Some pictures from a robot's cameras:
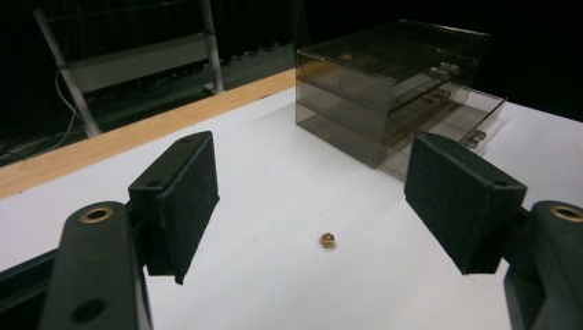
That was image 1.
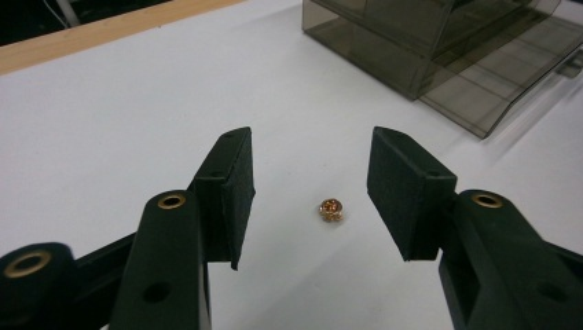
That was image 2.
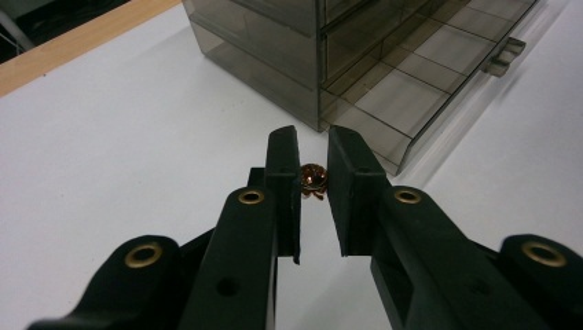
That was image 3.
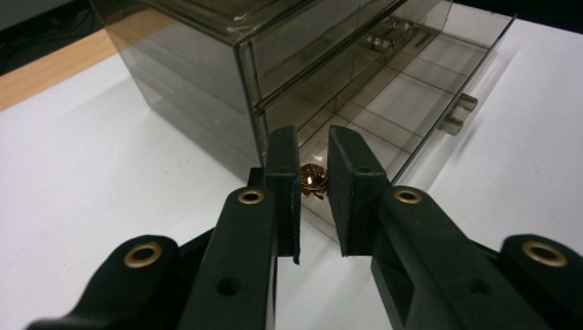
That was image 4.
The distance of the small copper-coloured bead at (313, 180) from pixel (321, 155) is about 10.2 cm.
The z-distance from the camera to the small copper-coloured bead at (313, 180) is 8.9 cm.
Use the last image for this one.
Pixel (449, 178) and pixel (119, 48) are 22.1 cm apart.
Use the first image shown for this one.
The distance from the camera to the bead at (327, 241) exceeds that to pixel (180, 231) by 17.1 cm.
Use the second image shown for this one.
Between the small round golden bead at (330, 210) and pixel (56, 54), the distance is 31.5 cm.
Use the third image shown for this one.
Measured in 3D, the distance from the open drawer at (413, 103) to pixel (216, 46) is 14.7 cm.
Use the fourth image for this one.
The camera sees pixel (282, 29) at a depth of 11.2 cm.
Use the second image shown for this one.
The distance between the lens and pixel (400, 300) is 13.5 cm.
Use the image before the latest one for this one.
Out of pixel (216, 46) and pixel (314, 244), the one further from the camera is pixel (216, 46).
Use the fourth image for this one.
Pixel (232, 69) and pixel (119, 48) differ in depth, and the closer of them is pixel (232, 69).
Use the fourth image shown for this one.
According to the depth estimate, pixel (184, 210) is 18.0 cm from the camera.
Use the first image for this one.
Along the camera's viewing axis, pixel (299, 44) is 157.4 cm out.
